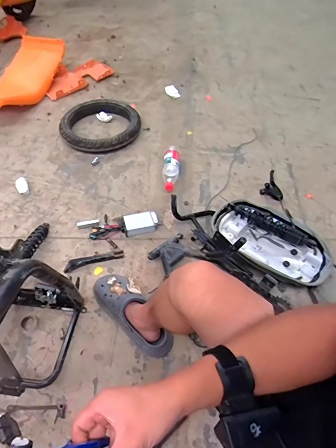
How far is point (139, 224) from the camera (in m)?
1.036
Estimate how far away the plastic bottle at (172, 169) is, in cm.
121.0
